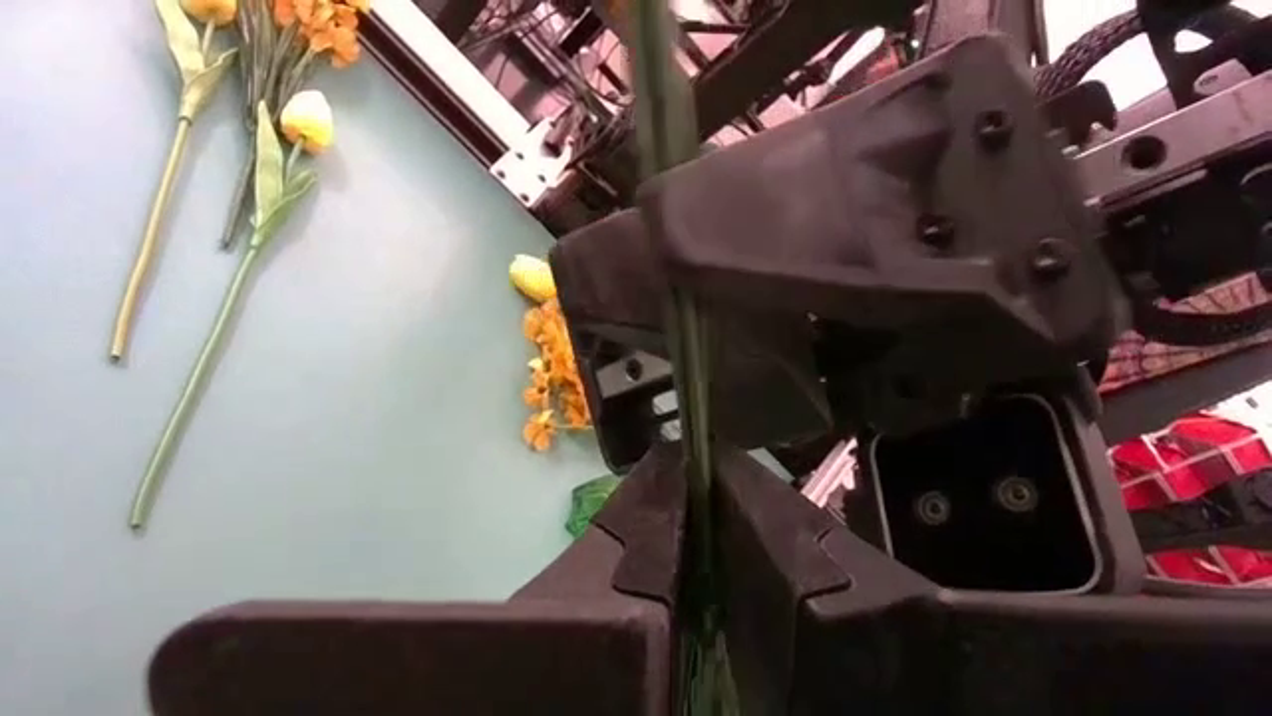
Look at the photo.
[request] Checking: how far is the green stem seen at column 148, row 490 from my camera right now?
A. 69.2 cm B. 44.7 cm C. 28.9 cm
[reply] C.
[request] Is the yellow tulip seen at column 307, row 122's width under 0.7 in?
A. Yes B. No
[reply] B.
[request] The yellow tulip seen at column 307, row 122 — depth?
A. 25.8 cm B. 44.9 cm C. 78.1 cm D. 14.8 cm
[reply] B.
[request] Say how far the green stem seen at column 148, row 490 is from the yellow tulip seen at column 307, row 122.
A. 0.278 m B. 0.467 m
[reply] A.
